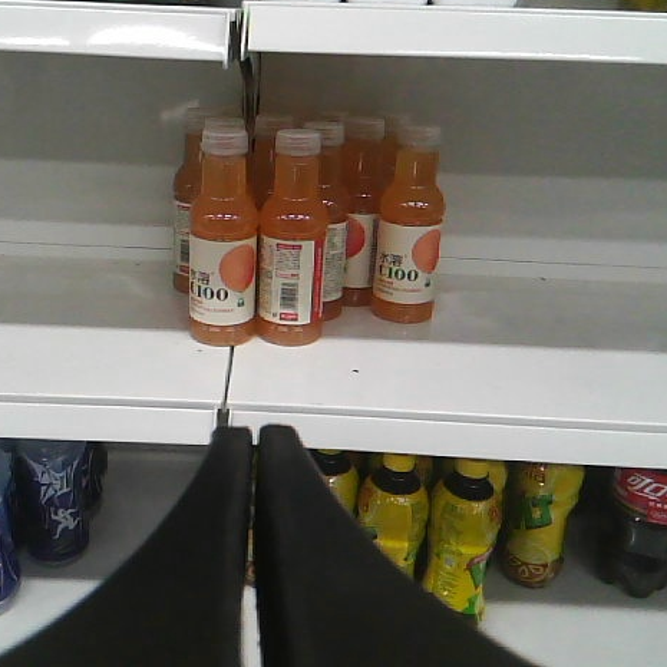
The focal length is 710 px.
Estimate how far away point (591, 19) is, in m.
0.434
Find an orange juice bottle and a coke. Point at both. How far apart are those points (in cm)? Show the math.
Orange juice bottle: at (293, 215), depth ≈ 62.6 cm
Coke: at (653, 501), depth ≈ 73.2 cm
Gap across the image ≈ 46.7 cm
Depth gap = 73.2 − 62.6 = 10.6 cm
Distance = √(gap across the image² + depth gap²) = √(46.7² + 10.6²) = 47.9 cm
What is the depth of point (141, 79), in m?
0.802
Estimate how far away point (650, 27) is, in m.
0.438
